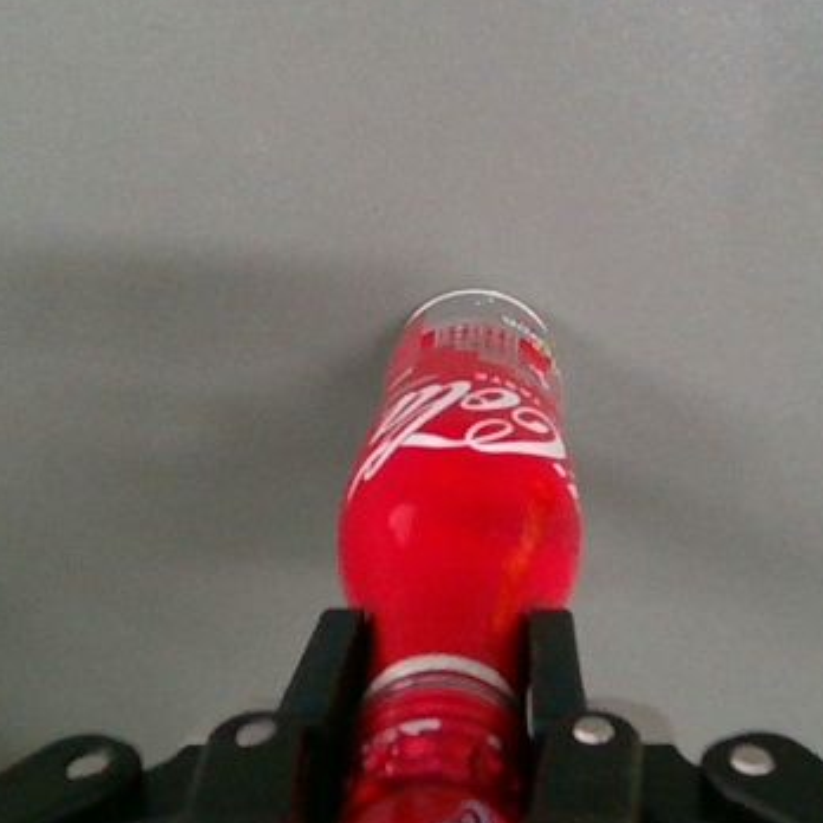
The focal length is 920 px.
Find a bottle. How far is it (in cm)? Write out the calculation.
Pixel: (462, 502)
Edge pixels: (350, 602), (563, 603)
Size in the image = √((563 − 350)² + (603 − 602)²) = 213 px
Physical size ≈ 3.8 cm
Distance = focal length × physical size / size in the image = 920 × 3.8 / 213 = 16.4 cm
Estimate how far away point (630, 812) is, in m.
0.090
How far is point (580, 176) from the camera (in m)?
0.273
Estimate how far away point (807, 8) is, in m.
0.258
